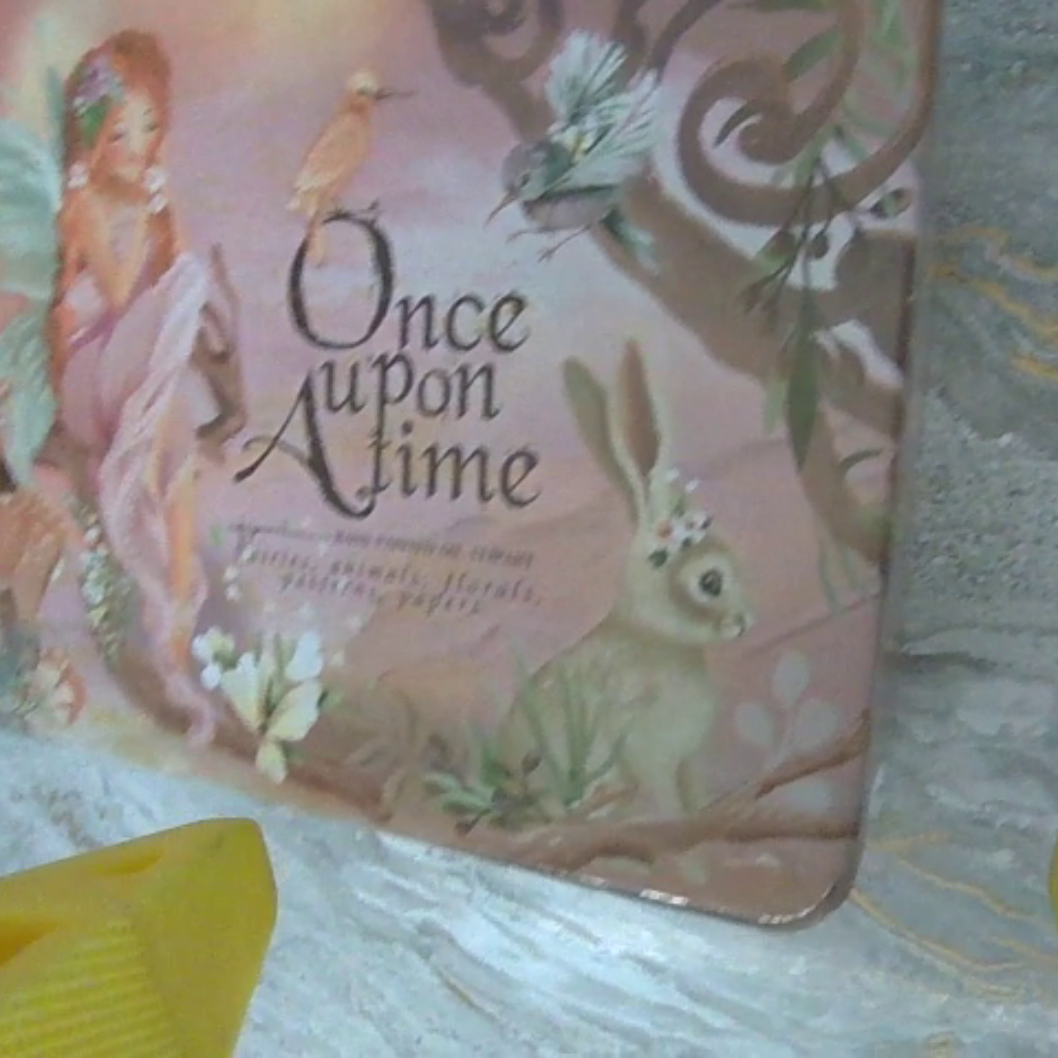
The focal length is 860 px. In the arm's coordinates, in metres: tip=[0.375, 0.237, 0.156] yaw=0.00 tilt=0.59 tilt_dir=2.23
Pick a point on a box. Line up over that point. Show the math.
Box: pixel (433, 369)
Going straight down, the gripper lands at: (780, 747)
Offset right in the image ≈ -0.065 m
Offset up in the image ≈ 0.068 m
Image right, in the arm's axes = (cos(yaw), sin(yaw)) = (cos(0.00), sin(0.00)) = (1.000, 0.000)
Image up, in the arm's axes = (-sin(yaw), cos(yaw)) = (0.000, 1.000)
Move = offset right * image right + offset up * image up = -0.065 * (1.000, 0.000) + 0.068 * (0.000, 1.000) = (-0.065, 0.068) m
New position = tip + move = (0.375, 0.237) + (-0.065, 0.068) = (0.310, 0.305) m
Length of the move = sqrt((-0.065)^2 + 0.068^2) = 0.094 m
Lined up before moving (within 0.02 m)? 0.094 >= 0.02, so no
